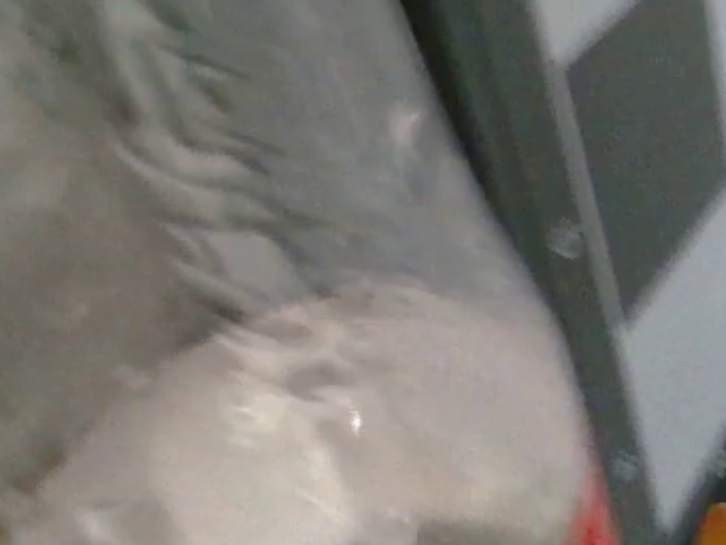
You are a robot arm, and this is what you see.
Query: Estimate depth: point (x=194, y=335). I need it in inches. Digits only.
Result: 4.4
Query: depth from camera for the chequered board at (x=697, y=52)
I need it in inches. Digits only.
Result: 4.6
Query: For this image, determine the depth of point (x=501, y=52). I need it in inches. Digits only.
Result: 3.4
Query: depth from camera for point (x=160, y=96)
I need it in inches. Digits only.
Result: 4.1
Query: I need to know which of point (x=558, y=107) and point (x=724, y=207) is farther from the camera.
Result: point (x=724, y=207)
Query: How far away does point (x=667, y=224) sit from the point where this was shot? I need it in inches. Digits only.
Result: 4.6
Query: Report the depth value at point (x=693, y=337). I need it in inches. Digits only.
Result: 5.1
